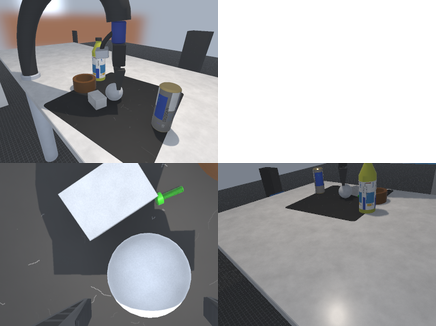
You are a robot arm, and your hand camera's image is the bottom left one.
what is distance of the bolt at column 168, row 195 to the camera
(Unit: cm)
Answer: 15.6 centimeters.
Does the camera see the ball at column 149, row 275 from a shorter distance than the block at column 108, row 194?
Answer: yes
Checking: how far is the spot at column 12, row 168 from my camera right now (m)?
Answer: I'd estimate 0.174 meters.
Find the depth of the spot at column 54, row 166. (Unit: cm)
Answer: It's about 17.0 centimeters away.
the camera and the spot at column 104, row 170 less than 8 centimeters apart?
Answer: no
